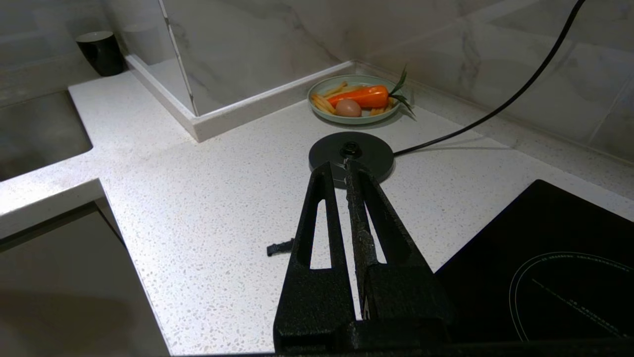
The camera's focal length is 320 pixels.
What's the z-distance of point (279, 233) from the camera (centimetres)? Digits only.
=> 42.0
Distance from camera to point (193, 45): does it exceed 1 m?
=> no
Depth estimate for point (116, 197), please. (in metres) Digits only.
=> 0.491
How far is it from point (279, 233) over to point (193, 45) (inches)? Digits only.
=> 13.5
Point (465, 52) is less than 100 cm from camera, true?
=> yes
